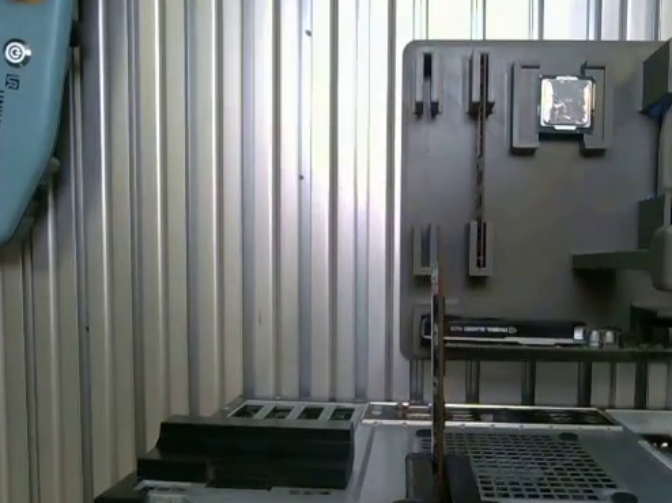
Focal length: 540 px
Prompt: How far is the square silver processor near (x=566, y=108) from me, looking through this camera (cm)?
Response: That's 35 cm.

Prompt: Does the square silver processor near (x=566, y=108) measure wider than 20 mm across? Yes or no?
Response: Yes

